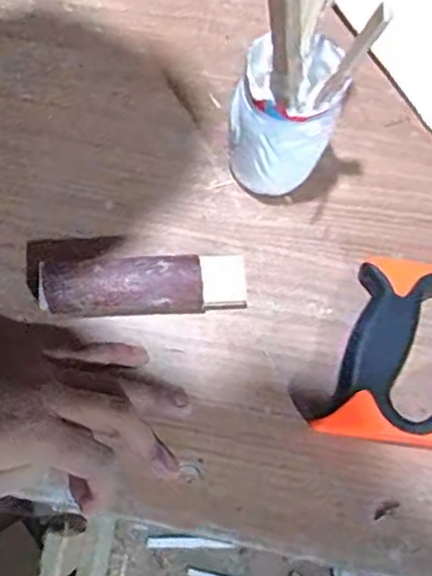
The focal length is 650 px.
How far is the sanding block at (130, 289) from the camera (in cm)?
41.6
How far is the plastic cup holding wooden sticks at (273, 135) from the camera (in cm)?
41.3
